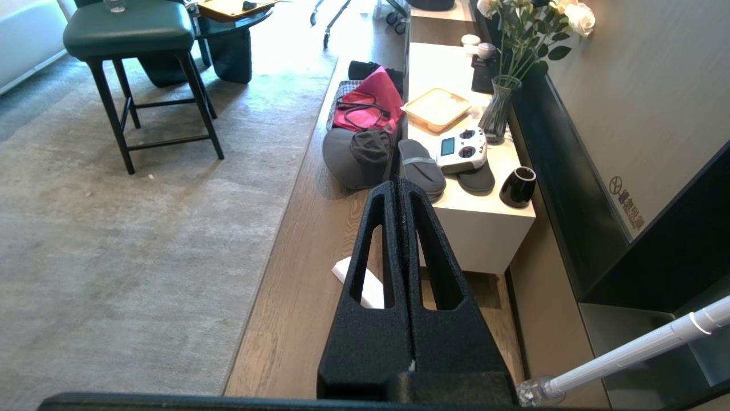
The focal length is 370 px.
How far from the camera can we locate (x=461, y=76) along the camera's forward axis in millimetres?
1633

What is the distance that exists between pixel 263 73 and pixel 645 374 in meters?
2.379

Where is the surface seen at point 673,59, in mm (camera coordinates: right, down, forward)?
(623, -298, 720)

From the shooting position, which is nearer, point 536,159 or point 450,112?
point 536,159

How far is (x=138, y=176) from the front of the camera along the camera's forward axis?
166.3cm

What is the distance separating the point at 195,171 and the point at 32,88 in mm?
1311

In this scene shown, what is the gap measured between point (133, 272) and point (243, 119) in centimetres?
101.4

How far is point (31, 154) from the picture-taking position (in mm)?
1724

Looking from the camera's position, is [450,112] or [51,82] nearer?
[450,112]

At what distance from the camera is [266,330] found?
1.201 metres

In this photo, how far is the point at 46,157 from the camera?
1.718 m

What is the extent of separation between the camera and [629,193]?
31.74 inches

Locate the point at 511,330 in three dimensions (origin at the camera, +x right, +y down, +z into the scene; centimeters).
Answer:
(50.9, 42.4, 125.1)

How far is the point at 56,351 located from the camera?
1.117 m

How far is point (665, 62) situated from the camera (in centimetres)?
74.1

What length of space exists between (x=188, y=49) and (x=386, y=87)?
87.8 centimetres

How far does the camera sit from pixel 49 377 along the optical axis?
106.6cm

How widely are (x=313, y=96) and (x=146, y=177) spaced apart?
3.410 ft

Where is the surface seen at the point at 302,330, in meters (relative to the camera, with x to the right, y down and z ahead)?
(-0.203, 0.405, 1.210)

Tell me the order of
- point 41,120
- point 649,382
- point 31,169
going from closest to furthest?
point 649,382
point 31,169
point 41,120

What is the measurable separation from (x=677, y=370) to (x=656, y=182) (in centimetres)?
43.3

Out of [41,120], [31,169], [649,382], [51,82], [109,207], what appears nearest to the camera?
[649,382]
